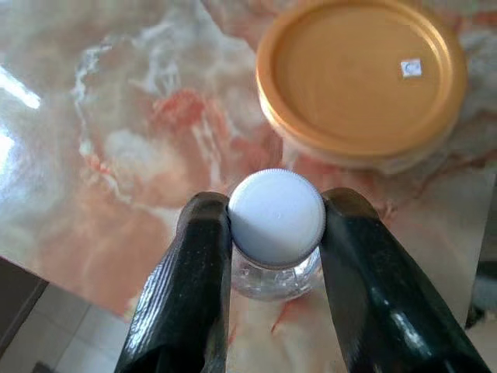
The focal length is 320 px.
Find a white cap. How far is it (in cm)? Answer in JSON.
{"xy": [275, 207], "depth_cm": 9.0}
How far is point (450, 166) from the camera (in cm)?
22.5
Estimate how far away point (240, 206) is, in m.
0.090
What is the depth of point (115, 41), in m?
0.287
